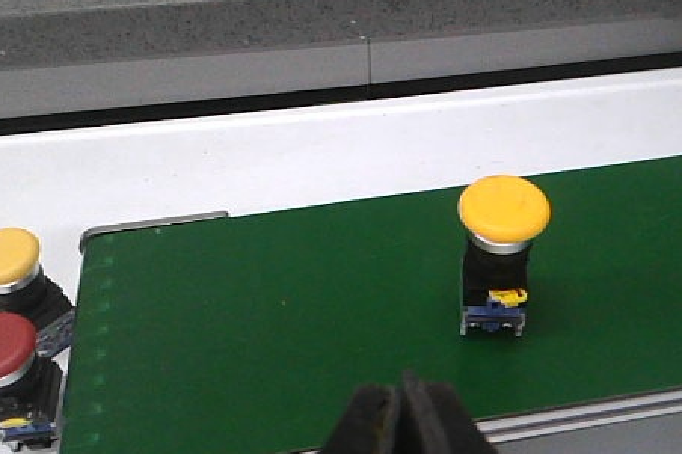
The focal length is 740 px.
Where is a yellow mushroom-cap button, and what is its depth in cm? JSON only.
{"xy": [504, 210], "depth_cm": 30.1}
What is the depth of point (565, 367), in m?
0.342
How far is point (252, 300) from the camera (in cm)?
37.0
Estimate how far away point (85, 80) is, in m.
0.547
